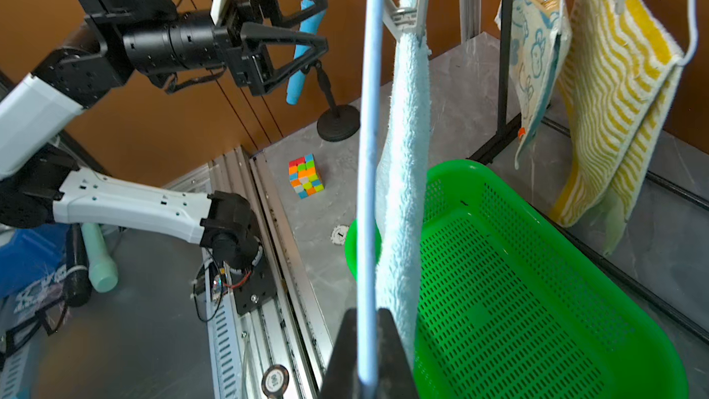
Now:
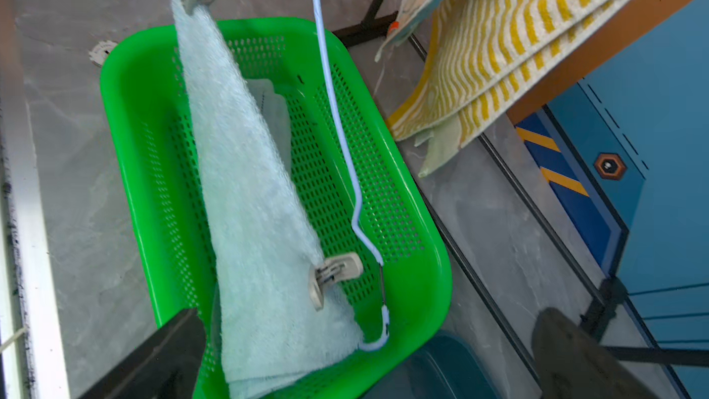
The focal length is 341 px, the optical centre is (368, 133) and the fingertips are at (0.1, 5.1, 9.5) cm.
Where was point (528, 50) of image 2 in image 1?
[630, 129]
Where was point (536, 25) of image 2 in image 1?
[624, 110]
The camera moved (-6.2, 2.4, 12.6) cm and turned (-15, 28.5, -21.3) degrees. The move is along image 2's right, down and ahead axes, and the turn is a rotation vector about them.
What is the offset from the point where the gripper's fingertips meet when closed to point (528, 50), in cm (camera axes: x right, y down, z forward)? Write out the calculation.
In image 1: (630, 129)
Lens distortion: small
Corrected for the turn = (630, 129) rotated by (15, -28.5, 21.3) degrees = (428, 98)
Parallax in x = 428 - 528 = -100 px
Pixels from centre = 428 - 368 = 60 px
Depth = (focal length * move right - pixels from centre * move ahead) / parallax = (341 * (-6.2) - 60 * 12.6) / (-100) = (-2114.2 - 756) / (-100) = -2870.2 / (-100) = 28.7 cm
Right of the camera ≈ 13.5 cm
Down from the camera ≈ -6.5 cm
Offset = (right, down, depth) - fingertips = (13.5, -6.5, 28.7) - (0.1, 5.1, 9.5) = (13.4, -11.6, 19.2) cm
If I closed now, would that point be between the fingertips? no
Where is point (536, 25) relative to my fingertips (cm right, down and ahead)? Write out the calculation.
In image 1: (624, 110)
Lens distortion: small
Corrected for the turn = (624, 110) rotated by (15, -28.5, 21.3) degrees = (431, 82)
Parallax in x = 431 - 536 = -105 px
Pixels from centre = 431 - 368 = 63 px
Depth = (focal length * move right - pixels from centre * move ahead) / parallax = (341 * (-6.2) - 63 * 12.6) / (-105) = (-2114.2 - 793.8) / (-105) = -2908 / (-105) = 27.7 cm
Right of the camera ≈ 13.6 cm
Down from the camera ≈ -8.2 cm
Offset = (right, down, depth) - fingertips = (13.6, -8.2, 27.7) - (0.1, 5.1, 9.5) = (13.5, -13.3, 18.2) cm
If I closed now, would that point be between the fingertips? no
